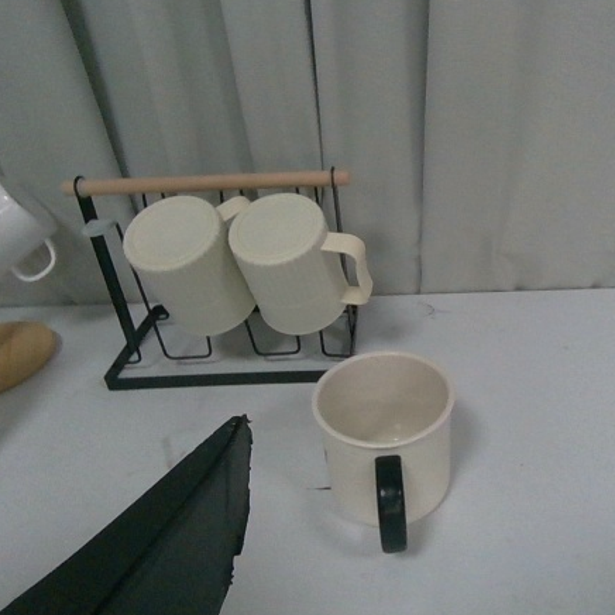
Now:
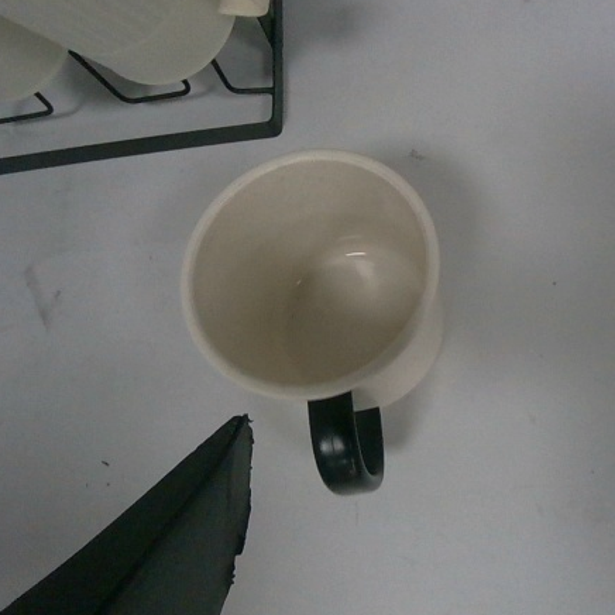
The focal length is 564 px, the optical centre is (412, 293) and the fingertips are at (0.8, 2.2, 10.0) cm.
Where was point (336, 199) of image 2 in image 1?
[393, 387]
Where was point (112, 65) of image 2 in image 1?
[272, 318]
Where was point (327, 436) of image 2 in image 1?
[384, 485]
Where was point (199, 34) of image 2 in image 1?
[327, 309]
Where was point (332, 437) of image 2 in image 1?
[386, 486]
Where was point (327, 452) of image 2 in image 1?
[383, 496]
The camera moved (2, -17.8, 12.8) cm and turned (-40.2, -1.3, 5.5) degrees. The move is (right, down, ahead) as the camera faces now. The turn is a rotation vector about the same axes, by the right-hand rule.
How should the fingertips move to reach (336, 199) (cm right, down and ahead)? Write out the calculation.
Match in image 1: (393, 387)
Lens distortion: small
Corrected for the turn = (393, 387) rotated by (40.2, 1.3, -5.5) degrees = (393, -41)
Disparity in y = -41 − 199 = -240 px
Pixels from centre = -41 − 293 = -334 px
Depth = (focal length × move down − pixels from centre × move ahead) / disparity = (564 × (-17.8) − (-334) × 12.8) / (-240) = (-10039.2 − (-4275.2)) / (-240) = -5764 / (-240) = 24.0 cm
Right of the camera = (x − centre x) × depth / focal length = (336 − 412) × 24.0 / 564 = -3.2 cm
Down from the camera = (y − centre y) × depth / focal length = (199 − 293) × 24.0 / 564 = -4.0 cm
From the fingertips = (right, down, depth) − fingertips = (-3.2, -4.0, 24.0) − (0.8, 2.2, 10.0) = (-4.0, -6.2, 14.0) cm
Would closing now pinch that exact spot? no
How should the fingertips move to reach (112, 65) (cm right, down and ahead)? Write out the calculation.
Match in image 1: (272, 318)
Lens distortion: small
Corrected for the turn = (272, 318) rotated by (40.2, 1.3, -5.5) degrees = (234, -121)
Disparity in y = -121 − 65 = -186 px
Pixels from centre = -121 − 293 = -414 px
Depth = (focal length × move down − pixels from centre × move ahead) / disparity = (564 × (-17.8) − (-414) × 12.8) / (-186) = (-10039.2 − (-5299.2)) / (-186) = -4740 / (-186) = 25.5 cm
Right of the camera ≈ -13.8 cm
Down from the camera ≈ -10.5 cm
From the fingertips = (right, down, depth) − fingertips = (-13.8, -10.5, 25.5) − (0.8, 2.2, 10.0) = (-14.6, -12.7, 15.5) cm
Would closing now pinch that exact spot? no
